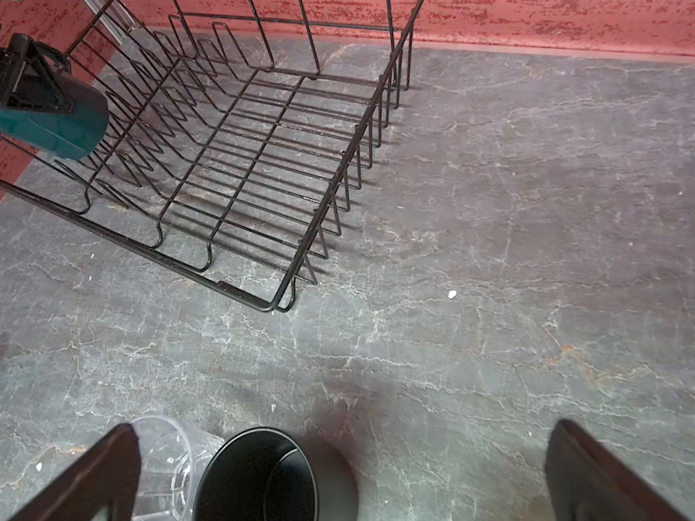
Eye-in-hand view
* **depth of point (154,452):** 14.8 in
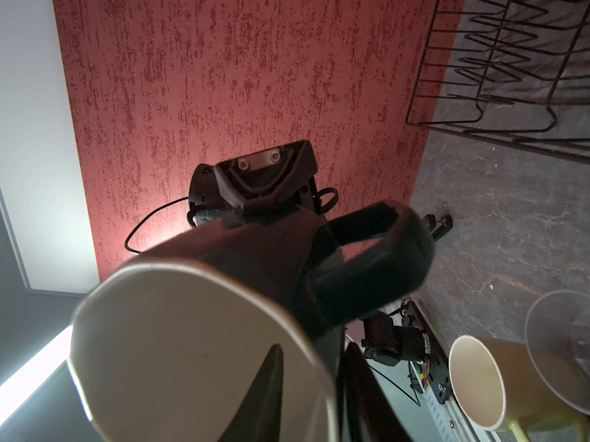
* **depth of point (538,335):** 8.7 in
